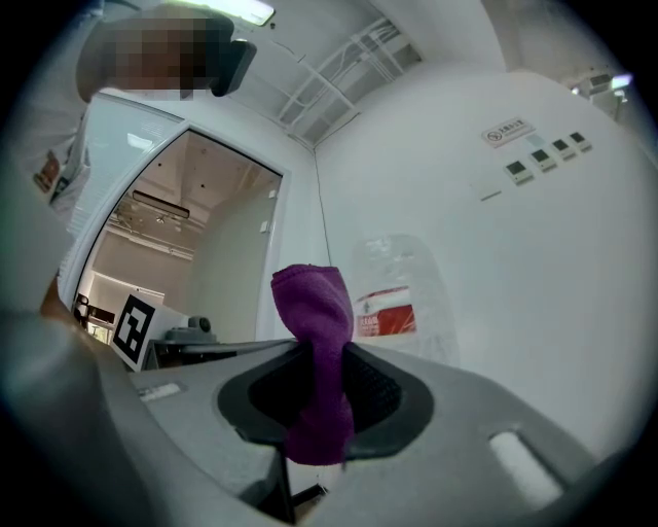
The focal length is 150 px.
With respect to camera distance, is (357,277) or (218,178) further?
(218,178)

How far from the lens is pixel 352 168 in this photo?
40.14 inches

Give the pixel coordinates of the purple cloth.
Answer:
(314,310)

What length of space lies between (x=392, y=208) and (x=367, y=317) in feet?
1.799

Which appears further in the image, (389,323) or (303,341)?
(389,323)

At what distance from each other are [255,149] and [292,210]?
66.4cm

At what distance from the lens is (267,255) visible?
88.3cm

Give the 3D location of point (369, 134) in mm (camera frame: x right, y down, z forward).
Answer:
(312, -1013, 999)

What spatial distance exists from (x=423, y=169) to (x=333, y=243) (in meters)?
0.618

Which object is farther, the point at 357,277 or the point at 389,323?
the point at 357,277

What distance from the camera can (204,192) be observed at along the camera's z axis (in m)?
2.466

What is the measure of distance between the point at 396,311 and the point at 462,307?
10.89 inches

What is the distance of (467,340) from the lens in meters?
0.343

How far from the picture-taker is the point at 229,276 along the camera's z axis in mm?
915

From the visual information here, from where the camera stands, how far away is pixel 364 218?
804 mm

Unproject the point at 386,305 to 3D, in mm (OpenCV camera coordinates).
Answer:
(127, 96, 333)

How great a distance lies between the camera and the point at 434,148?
1.894 ft

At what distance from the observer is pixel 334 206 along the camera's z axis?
1022 mm
